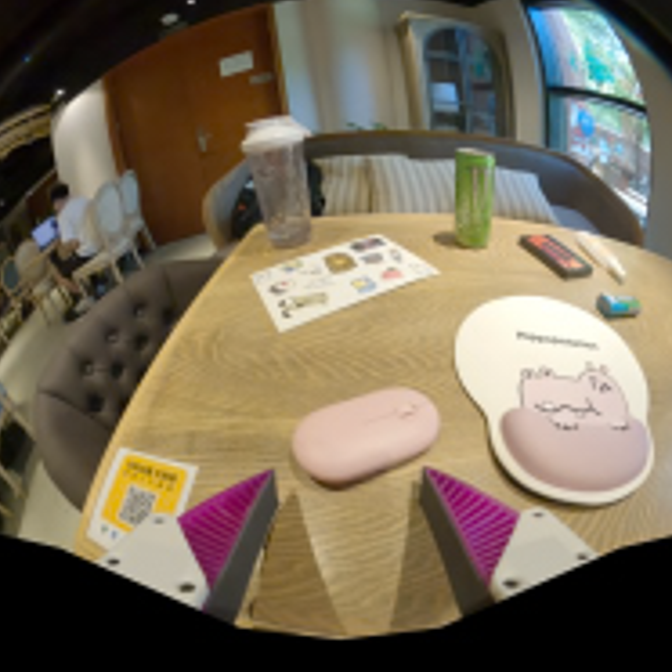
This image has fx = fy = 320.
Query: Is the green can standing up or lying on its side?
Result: The green can is standing upright.
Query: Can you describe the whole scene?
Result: A gripper with purple ridged fingers is over a wooden table in what looks like a café, with a pink mouse, a cartoon mouse pad, a sticker sheet, a clear tumbler and a green can on it. Behind the table is a sofa with striped cushions, next to a window. On the left, a person sits with a laptop near some pale chairs and a brown door.
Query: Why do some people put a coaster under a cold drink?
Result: To protect the table from moisture
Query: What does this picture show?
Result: A robot gripper reaches over a wooden table that holds a pink computer mouse, a mouse pad, a tumbler, a green can and a few other small items.
Query: Can you tell how far the surface at (341, 406) is from the camera? Tell me briefly.
Result: About 235 millimeters.
